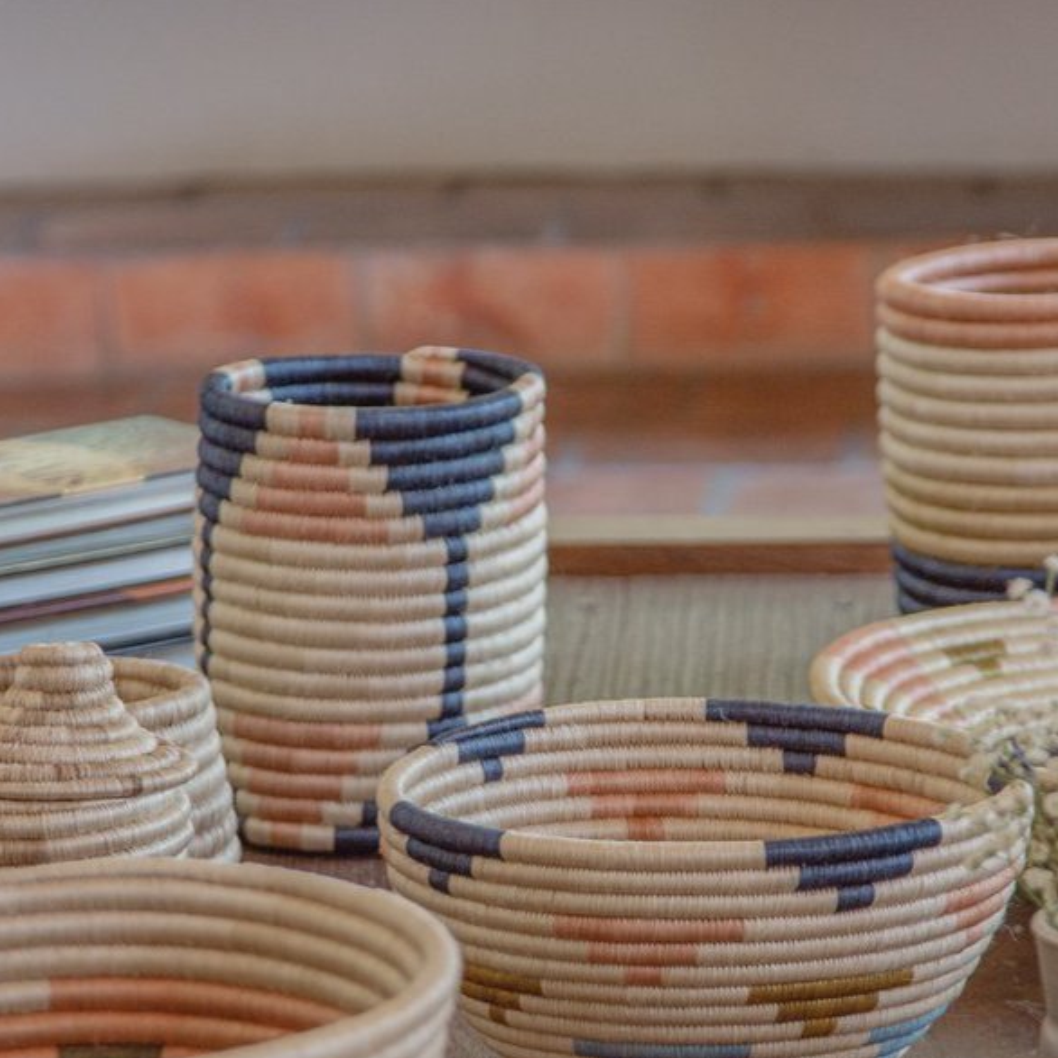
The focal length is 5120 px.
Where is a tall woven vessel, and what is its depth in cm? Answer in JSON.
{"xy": [361, 571], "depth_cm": 220.3}
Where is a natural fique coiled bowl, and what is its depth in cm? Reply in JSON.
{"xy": [706, 898], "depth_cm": 185.3}
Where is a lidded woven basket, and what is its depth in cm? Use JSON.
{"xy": [47, 777], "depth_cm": 192.4}
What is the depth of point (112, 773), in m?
1.93
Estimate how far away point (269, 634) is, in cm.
221.7
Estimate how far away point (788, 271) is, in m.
4.54
